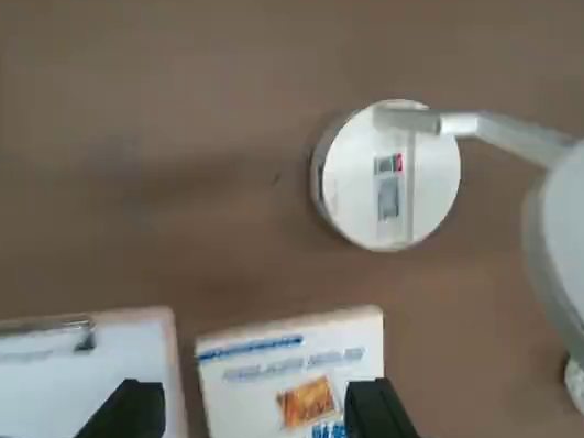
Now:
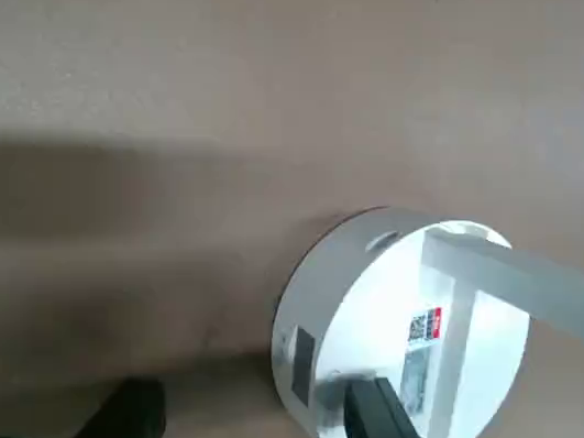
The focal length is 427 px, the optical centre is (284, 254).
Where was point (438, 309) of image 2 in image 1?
[399, 154]
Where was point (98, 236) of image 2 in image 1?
[224, 130]
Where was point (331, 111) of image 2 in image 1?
[326, 56]
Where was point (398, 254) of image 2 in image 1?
[360, 120]
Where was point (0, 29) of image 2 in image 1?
[181, 49]
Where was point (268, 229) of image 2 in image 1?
[301, 121]
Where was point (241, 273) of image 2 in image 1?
[290, 145]
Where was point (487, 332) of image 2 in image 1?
[430, 164]
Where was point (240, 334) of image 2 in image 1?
[293, 176]
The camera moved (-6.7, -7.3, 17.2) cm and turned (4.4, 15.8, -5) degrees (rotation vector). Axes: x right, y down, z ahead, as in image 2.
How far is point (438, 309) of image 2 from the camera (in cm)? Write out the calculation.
Match in image 1: (399, 154)
Lens distortion: small
Corrected for the turn = (399, 154) rotated by (-4.4, -15.8, 5) degrees = (284, 196)
Shift in x = 284 - 438 = -154 px
Pixels from centre = 284 - 284 = 0 px
Depth = (focal length * move right - pixels from centre * move ahead) / shift = (427 * (-6.7) - 0 * 17.2) / (-154) = (-2860.9 - 0) / (-154) = -2860.9 / (-154) = 18.6 cm
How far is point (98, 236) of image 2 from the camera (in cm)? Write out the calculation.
Match in image 1: (224, 130)
Lens distortion: small
Corrected for the turn = (224, 130) rotated by (-4.4, -15.8, 5) degrees = (109, 147)
Shift in y = 147 - 236 = -89 px
Pixels from centre = 147 - 254 = -107 px
Depth = (focal length * move down - pixels from centre * move ahead) / shift = (427 * (-7.3) - (-107) * 17.2) / (-89) = (-3117.1 - (-1840.4)) / (-89) = -1276.7 / (-89) = 14.3 cm
